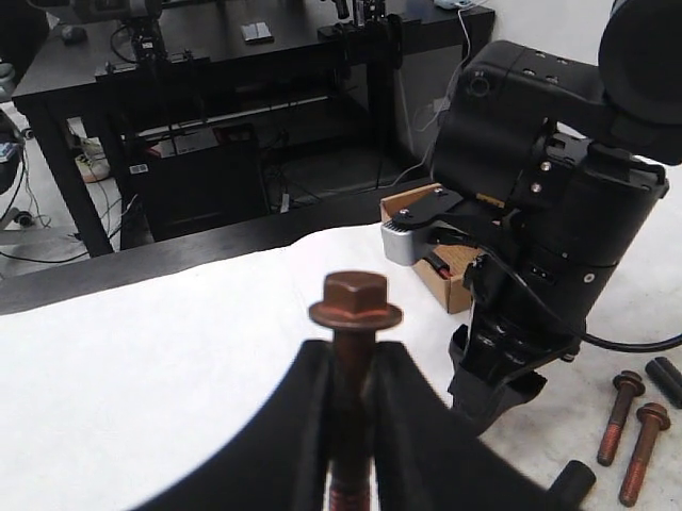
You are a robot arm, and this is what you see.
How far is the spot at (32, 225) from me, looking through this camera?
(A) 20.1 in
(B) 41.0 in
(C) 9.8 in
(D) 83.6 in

D

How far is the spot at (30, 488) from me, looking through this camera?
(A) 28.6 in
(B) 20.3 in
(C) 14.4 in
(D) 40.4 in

C

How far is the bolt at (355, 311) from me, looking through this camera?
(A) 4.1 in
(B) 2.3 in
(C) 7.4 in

A

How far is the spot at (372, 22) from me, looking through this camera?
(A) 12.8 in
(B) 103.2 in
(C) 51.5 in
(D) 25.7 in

C

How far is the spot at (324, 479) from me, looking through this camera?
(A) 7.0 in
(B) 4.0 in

B

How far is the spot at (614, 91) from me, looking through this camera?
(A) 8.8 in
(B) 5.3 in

A

